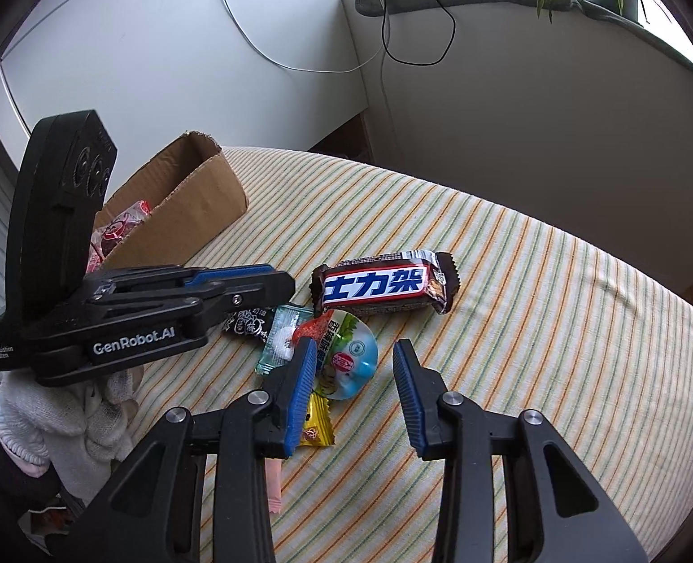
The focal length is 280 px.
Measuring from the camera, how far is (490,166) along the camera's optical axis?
49.3 centimetres

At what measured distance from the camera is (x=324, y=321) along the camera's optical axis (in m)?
0.125

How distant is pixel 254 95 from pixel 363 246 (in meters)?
0.391

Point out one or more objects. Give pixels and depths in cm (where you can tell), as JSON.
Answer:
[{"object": "open cardboard box", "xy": [193, 207], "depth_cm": 18.8}, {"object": "yellow candy", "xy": [315, 425], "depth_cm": 11.5}, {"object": "pink strip", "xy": [274, 486], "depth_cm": 10.4}, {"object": "clear mint wrapper", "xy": [280, 342]}, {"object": "packet", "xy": [246, 327], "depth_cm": 15.4}, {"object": "round jelly cup", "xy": [350, 356], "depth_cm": 11.5}]

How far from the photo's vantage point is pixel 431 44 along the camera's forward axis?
35.6cm

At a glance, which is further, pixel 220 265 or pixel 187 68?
pixel 187 68

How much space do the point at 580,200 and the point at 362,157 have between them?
568 mm

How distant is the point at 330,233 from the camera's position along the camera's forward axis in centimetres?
18.9

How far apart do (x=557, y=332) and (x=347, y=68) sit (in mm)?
631

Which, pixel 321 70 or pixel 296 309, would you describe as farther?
pixel 321 70

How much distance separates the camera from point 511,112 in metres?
0.370

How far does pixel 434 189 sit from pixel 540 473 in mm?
188

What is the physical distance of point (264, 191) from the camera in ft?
0.798

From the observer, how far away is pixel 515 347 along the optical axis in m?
0.117

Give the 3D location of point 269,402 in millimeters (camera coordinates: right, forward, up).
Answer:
(-23, 75, -36)

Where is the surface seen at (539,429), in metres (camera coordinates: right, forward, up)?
(0.055, 0.056, -0.043)

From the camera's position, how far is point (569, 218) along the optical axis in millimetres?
436

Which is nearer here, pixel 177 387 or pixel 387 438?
pixel 387 438
